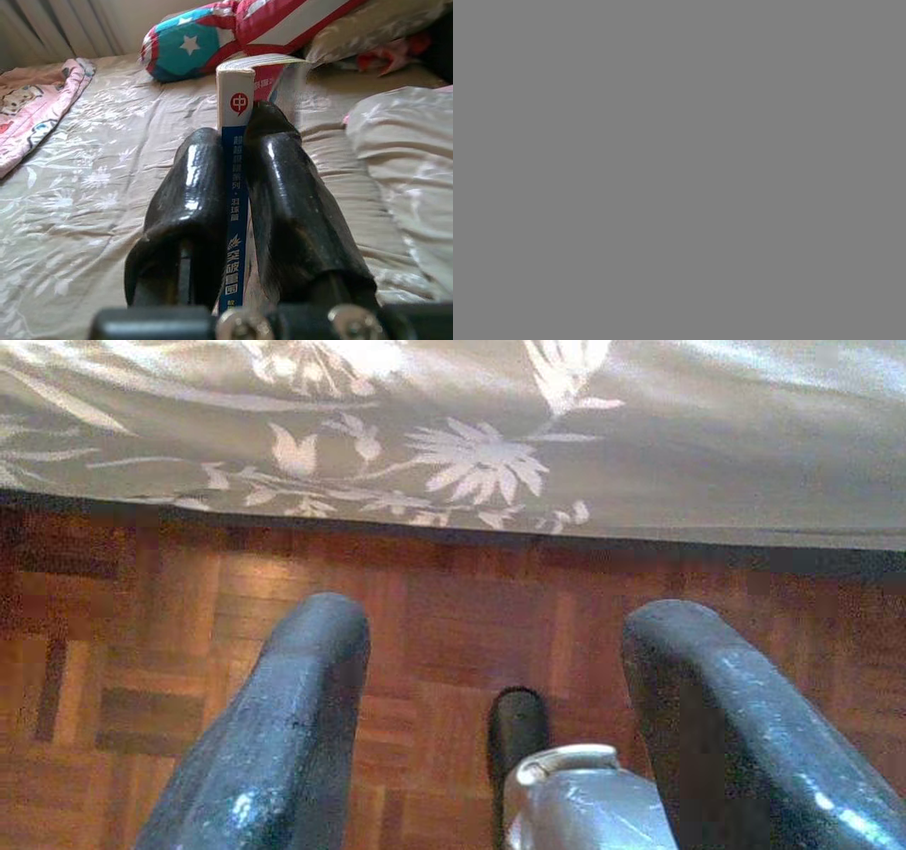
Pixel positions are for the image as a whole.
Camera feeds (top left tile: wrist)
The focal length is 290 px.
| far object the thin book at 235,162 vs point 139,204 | Point 139,204. |
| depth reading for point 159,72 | 111 cm. |
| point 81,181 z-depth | 75 cm. |
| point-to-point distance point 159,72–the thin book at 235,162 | 112 cm. |
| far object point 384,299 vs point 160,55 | Point 160,55. |
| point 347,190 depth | 60 cm. |
